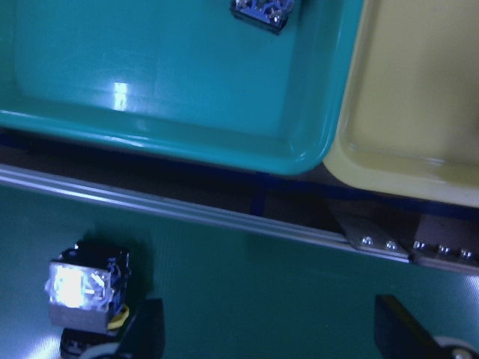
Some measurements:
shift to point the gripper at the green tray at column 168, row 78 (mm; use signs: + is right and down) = (-63, -119)
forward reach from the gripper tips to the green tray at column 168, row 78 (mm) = 98
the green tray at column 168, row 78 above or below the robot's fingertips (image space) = above
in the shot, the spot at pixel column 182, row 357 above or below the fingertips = below
